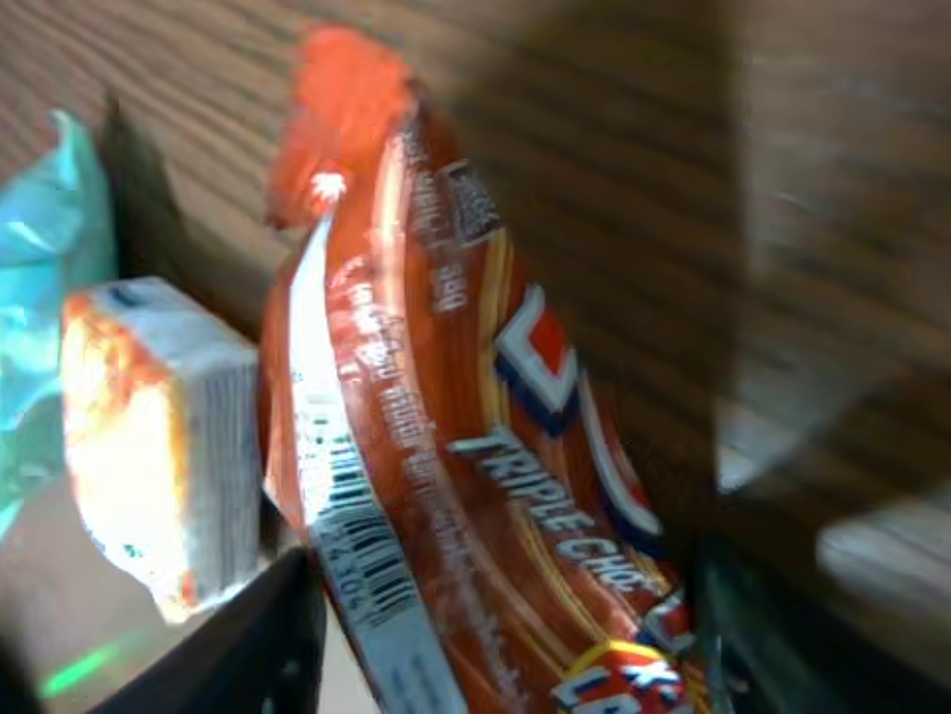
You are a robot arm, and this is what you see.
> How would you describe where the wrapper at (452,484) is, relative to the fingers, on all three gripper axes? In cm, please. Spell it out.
Left by zero centimetres, up by two centimetres, back by zero centimetres.
